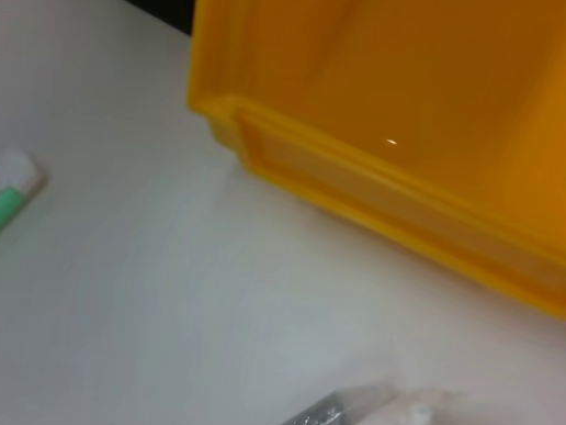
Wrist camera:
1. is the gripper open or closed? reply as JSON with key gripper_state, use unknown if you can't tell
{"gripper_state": "unknown"}
2. How far does the point near (407, 129) lie from the point of view of this shot in inches? Tell me briefly.
It's 9.7 inches away.
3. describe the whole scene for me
A yellow-orange plastic bin sits on a plain white surface at the upper right. A white and green item is cut off at the left edge, and something blurry, partly clear or silvery and partly white, shows at the bottom. The image is soft and there's a dark patch along the top edge.
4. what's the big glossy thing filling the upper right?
It's a yellow-orange plastic bin.
5. I need to know which is nearer the camera, the spot at (398, 10) or the spot at (364, 333). Tell me briefly.
The spot at (364, 333) is the nearer one.
6. Depth reading at the spot at (426, 257) in inches? Tell me briefly.
Close to 9.1 inches.
7. Measured from the camera, is the spot at (396, 269) farther than the spot at (86, 53)?
no
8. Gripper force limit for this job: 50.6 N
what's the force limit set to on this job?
The gripper force limit is 50.6 N.
